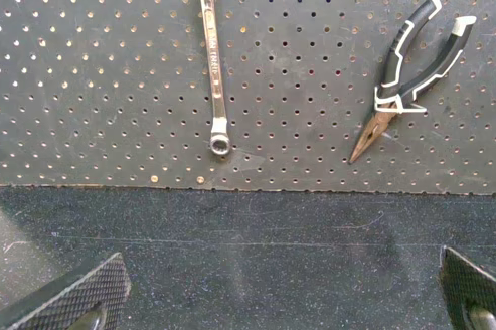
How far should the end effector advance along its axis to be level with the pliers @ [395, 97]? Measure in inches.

9.1 inches

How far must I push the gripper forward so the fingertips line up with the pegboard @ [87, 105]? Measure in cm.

23.8 centimeters

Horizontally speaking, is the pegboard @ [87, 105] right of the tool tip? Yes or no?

no

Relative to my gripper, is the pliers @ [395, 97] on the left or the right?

right

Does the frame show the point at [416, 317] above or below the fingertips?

below

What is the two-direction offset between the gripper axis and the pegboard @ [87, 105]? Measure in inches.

left: 8.3 inches, then down: 1.4 inches

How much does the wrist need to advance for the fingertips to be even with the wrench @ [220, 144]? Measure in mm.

237 millimeters

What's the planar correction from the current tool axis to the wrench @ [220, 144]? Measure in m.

left: 0.074 meters, then down: 0.075 meters

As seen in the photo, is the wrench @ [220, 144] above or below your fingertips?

above

